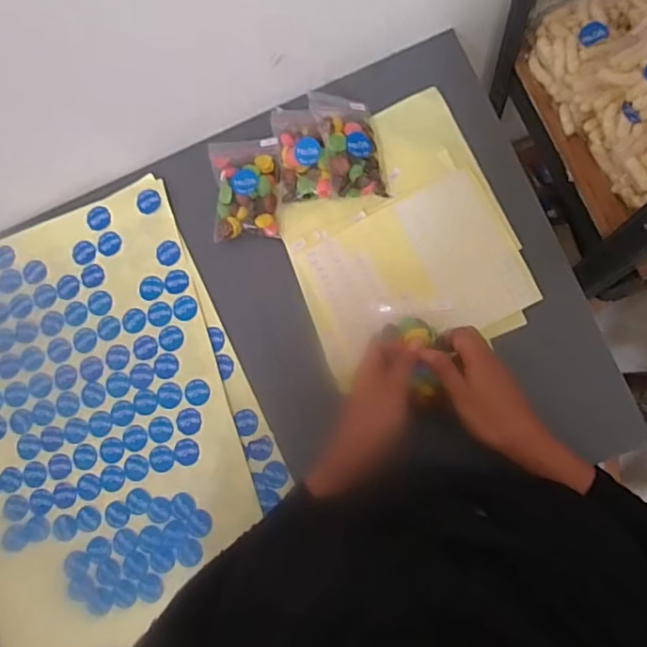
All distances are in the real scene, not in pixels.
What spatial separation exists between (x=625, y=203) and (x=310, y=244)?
1.084 ft

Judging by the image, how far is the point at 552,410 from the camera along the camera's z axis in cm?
52.2

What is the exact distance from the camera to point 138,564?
22.21 inches

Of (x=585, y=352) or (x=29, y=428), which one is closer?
(x=585, y=352)

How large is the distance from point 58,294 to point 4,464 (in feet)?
0.625

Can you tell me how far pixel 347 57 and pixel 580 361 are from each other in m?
0.401

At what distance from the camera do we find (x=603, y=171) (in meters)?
0.572

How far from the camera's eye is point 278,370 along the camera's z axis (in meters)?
0.592

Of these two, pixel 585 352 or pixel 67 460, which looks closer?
pixel 585 352

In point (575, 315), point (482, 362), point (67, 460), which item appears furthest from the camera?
point (67, 460)

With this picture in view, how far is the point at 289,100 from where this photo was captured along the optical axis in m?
0.615

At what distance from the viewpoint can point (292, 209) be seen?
59.2cm

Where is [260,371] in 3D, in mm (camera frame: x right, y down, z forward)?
(-68, 52, 592)

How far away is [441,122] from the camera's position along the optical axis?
0.583 metres

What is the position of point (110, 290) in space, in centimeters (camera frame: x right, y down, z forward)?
(-23.4, -3.6, 61.7)

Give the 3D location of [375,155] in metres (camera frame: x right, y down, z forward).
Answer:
(0.055, -0.175, 0.580)

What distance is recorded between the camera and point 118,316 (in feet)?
2.001

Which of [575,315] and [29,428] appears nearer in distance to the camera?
[575,315]

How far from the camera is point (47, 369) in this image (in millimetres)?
611

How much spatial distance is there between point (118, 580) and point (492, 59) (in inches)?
28.05

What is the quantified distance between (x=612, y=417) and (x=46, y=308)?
59.9 centimetres

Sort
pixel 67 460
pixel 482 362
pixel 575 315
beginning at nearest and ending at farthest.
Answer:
pixel 482 362 → pixel 575 315 → pixel 67 460

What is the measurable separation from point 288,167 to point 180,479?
348mm
